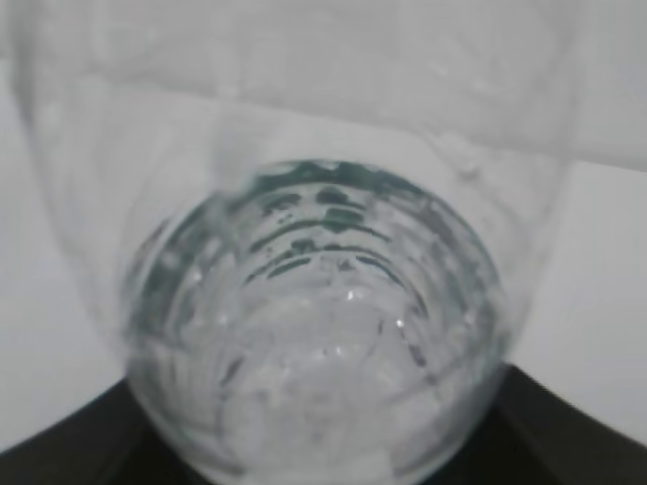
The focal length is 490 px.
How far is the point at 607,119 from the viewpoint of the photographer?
41.4cm

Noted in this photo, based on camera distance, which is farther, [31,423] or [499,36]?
[499,36]

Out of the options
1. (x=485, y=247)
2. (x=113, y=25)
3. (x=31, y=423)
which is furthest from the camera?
(x=113, y=25)

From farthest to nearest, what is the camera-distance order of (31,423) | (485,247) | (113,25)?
(113,25)
(485,247)
(31,423)

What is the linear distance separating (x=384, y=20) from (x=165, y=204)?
0.754 ft

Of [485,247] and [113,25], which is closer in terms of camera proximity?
[485,247]

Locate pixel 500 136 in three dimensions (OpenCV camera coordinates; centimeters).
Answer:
(15.6, -7.8, 44.3)

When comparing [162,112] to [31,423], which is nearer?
[31,423]

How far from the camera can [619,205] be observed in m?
0.372

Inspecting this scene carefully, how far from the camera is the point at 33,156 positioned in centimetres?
38.7

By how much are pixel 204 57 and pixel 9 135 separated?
176mm

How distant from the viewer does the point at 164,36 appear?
45.8cm

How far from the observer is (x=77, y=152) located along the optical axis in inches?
14.96

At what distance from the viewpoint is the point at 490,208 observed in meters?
0.357

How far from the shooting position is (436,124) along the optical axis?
449 millimetres

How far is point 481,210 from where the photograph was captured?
35.4 centimetres

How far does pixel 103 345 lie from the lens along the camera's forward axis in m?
0.256

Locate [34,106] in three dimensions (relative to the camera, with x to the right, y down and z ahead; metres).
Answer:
(-0.257, -0.104, 0.443)

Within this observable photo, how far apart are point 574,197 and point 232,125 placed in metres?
0.281

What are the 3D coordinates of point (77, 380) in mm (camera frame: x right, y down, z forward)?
(-119, 75, 240)

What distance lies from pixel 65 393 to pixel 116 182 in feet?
0.549

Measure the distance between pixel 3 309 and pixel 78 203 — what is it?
0.295 feet

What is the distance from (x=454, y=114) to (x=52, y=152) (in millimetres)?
333
